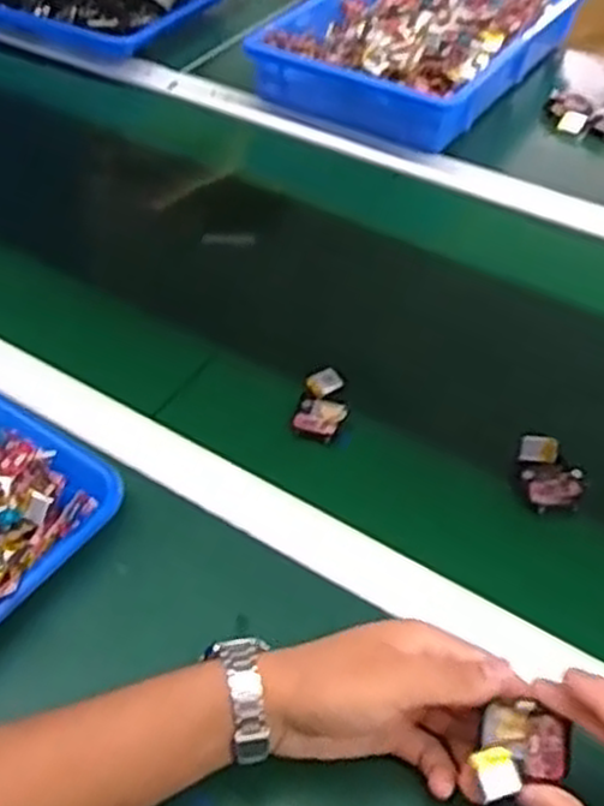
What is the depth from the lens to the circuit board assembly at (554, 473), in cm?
60.8
